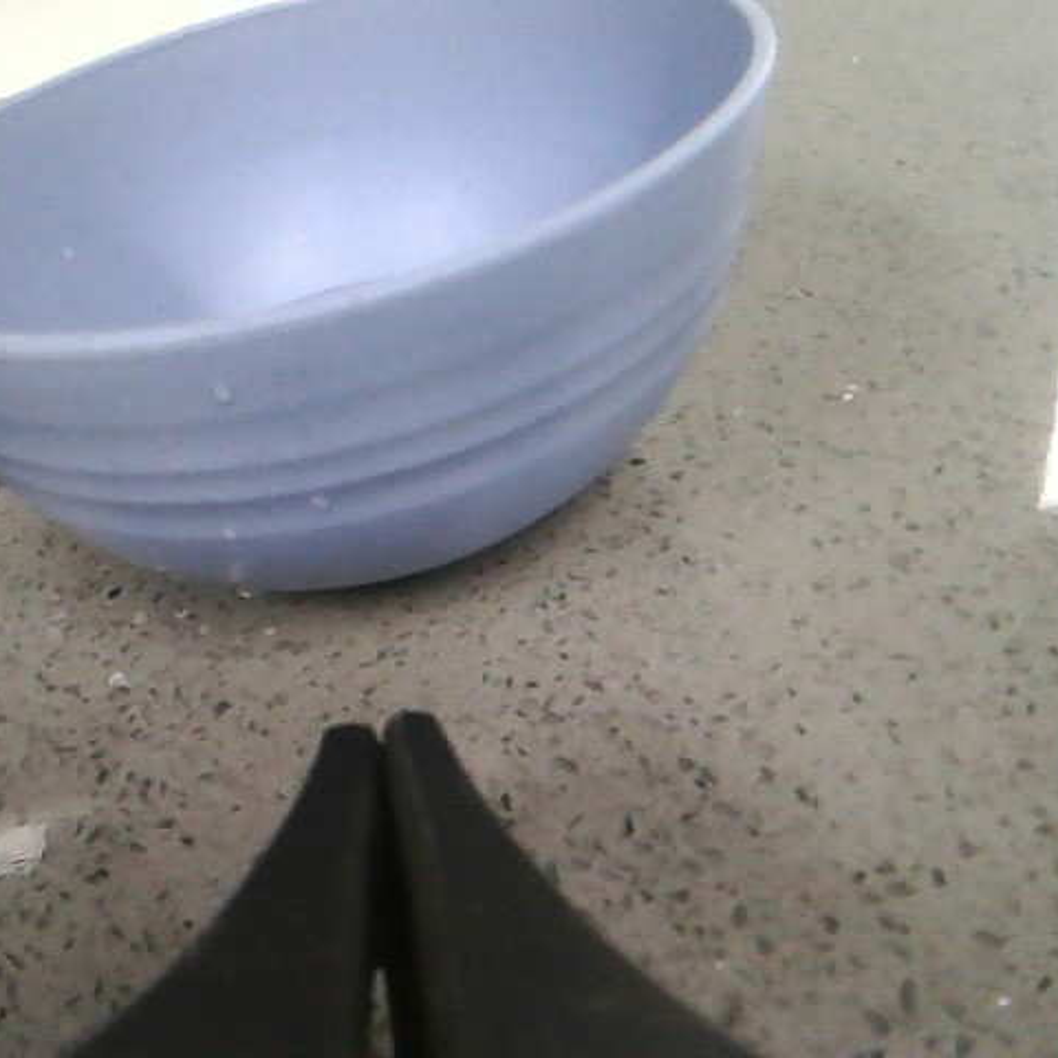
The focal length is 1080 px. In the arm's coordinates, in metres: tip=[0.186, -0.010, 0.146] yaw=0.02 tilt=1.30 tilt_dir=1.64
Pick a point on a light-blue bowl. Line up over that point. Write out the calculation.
Light-blue bowl: at (223, 384)
Spot straight below the gripper: (445, 955)
Error right in the picture ≈ -0.010 m
Error up in the picture ≈ 0.033 m
Picture right, in the arm's axes = (cos(yaw), sin(yaw)) = (cos(0.02), sin(0.02)) = (1.000, 0.020)
Picture up, in the arm's axes = (-sin(yaw), cos(yaw)) = (-0.020, 1.000)
Move = error right × picture right + error up × picture up = -0.010 × (1.000, 0.020) + 0.033 × (-0.020, 1.000) = (-0.011, 0.033) m
Goal = tip + move = (0.186, -0.010) + (-0.011, 0.033) = (0.175, 0.023) m
Length of the move = √((-0.011)² + 0.033²) = 0.035 m
Lined up before moving (within 0.02 m)? 0.035 ≥ 0.02, so no
